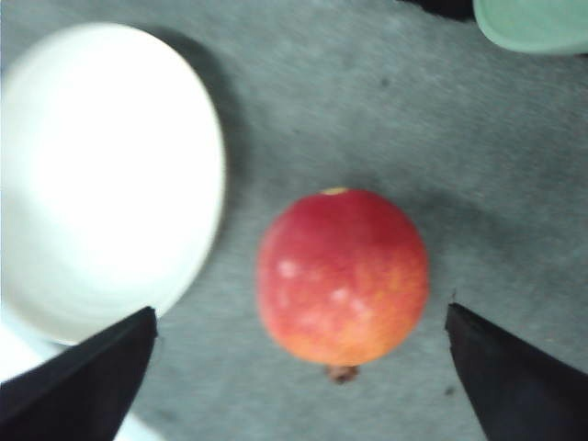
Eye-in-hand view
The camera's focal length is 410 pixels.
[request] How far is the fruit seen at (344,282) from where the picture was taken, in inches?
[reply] About 6.3 in from the camera.
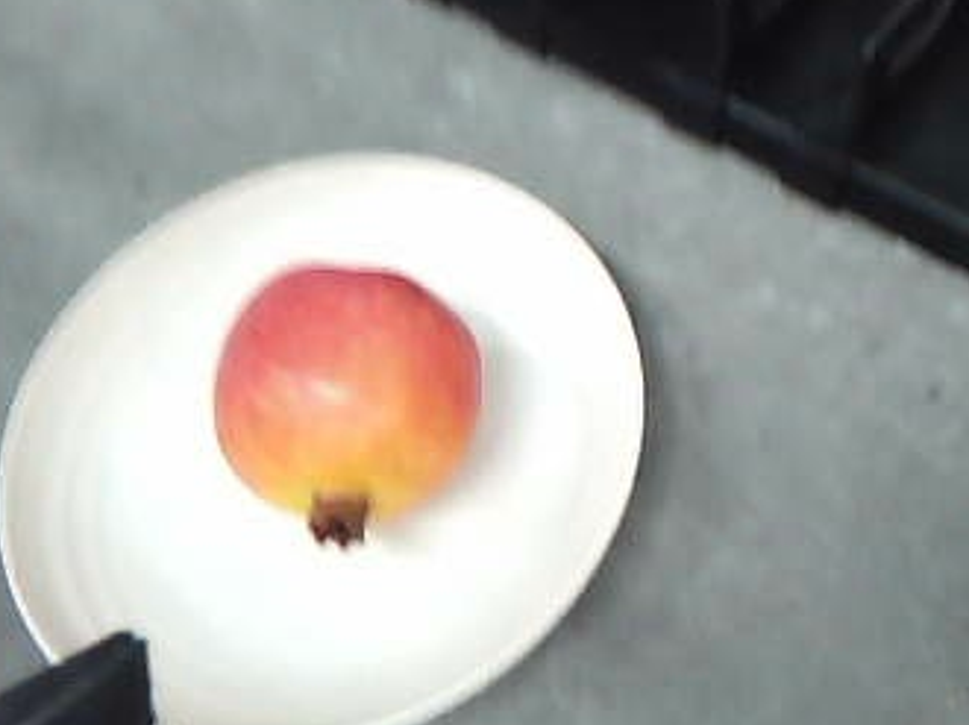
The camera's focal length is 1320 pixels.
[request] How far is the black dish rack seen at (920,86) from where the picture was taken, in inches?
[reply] About 18.7 in from the camera.
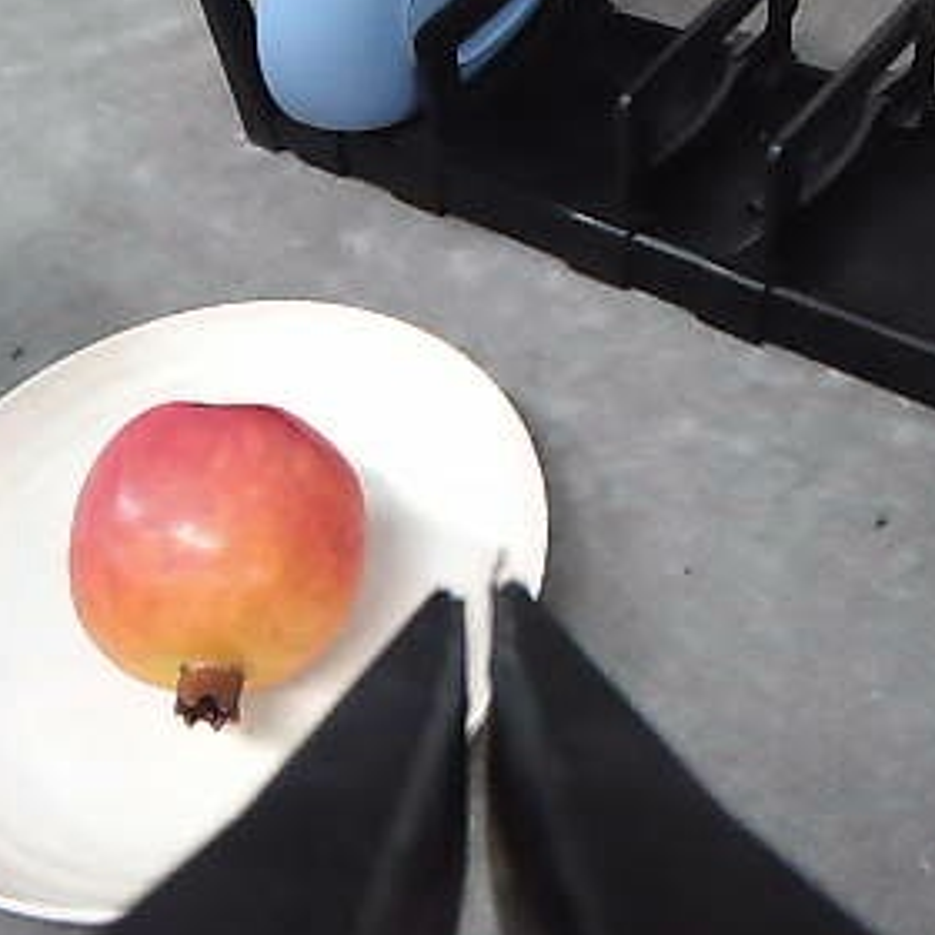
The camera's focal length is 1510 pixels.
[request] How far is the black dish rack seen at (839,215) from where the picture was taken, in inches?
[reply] About 19.7 in from the camera.
